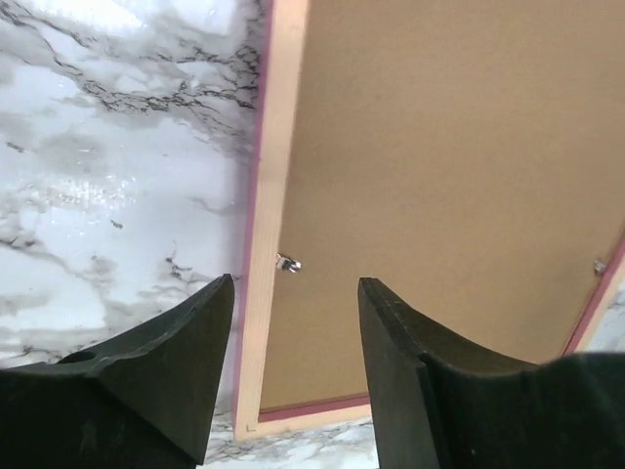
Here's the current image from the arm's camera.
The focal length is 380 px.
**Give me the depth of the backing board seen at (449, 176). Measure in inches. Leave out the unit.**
9.4

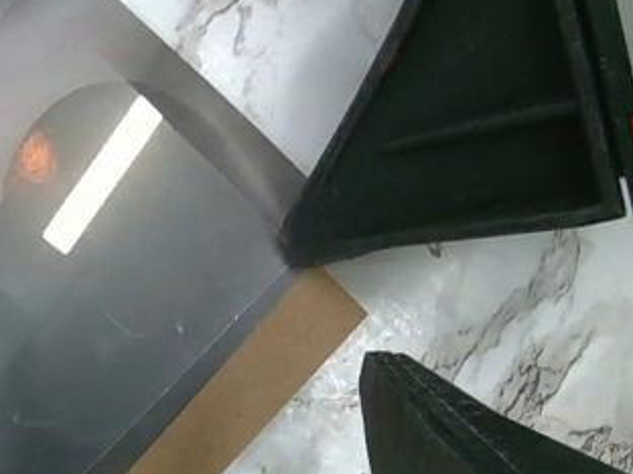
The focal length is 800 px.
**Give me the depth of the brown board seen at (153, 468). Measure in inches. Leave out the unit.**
7.7

